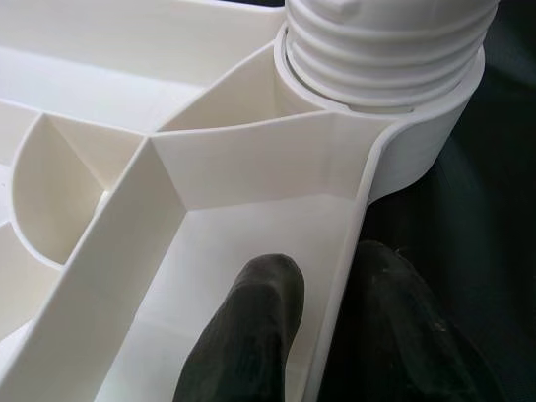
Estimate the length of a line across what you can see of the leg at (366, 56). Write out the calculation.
Actual size ~ 4.4 cm
Endpoints: (285, 56), (476, 56)
Apparent size = 476 - 285 = 191 px
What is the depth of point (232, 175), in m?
0.119
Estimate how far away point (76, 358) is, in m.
0.100
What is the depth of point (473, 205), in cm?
12.1
